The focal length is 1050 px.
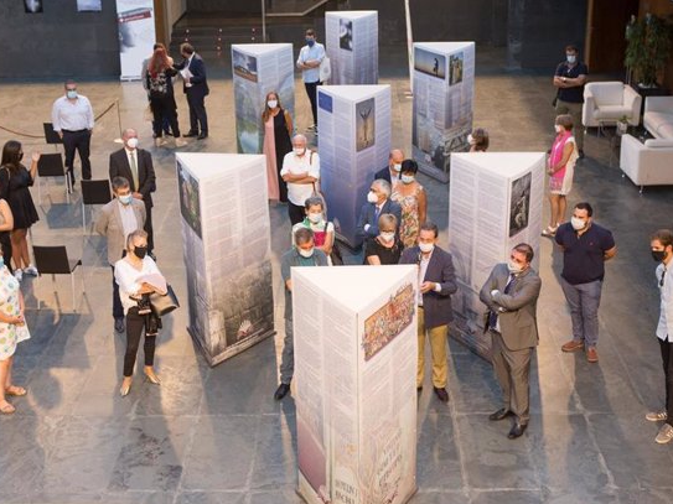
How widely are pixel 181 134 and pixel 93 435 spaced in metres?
9.58

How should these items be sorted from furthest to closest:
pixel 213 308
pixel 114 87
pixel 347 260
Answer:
pixel 114 87
pixel 347 260
pixel 213 308

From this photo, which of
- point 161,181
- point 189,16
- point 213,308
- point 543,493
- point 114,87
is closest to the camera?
point 543,493

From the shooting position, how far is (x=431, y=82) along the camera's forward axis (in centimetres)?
1491

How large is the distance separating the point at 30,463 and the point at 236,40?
57.1 feet

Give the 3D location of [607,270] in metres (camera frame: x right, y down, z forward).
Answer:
(3.04, 0.21, 11.76)

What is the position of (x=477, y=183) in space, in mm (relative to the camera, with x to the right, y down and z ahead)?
(1258, -607, 9321)

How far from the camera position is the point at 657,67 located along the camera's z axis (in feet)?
58.3

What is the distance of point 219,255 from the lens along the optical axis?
9.50 m

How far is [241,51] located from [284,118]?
5.84 ft

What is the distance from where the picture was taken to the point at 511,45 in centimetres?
2251

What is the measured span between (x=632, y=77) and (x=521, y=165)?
11271mm

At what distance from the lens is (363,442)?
22.7 feet

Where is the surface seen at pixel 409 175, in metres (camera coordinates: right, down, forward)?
(0.72, -0.76, 10.29)

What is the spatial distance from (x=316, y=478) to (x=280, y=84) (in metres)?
8.58

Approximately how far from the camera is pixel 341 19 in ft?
59.5

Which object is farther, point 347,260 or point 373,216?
point 347,260

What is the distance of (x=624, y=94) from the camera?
17.5 m

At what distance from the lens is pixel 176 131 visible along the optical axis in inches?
671

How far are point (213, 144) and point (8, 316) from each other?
341 inches

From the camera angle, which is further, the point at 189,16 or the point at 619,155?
the point at 189,16

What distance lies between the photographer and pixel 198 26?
83.2ft

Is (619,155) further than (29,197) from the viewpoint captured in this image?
Yes
